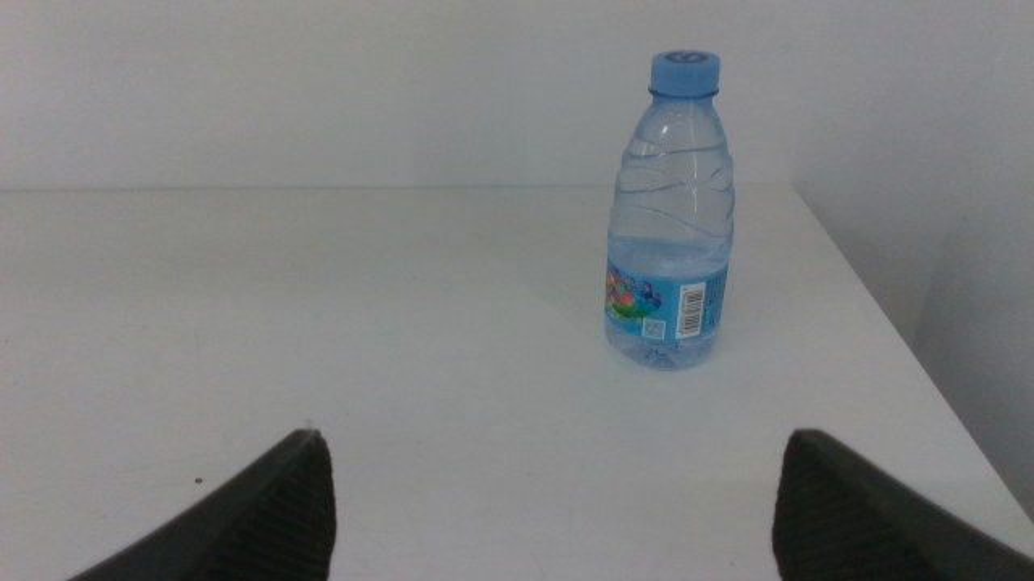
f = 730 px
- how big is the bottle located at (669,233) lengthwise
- 16.2 centimeters.
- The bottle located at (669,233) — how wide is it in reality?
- 5.8 centimeters.
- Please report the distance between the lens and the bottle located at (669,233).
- 35.9 centimeters.
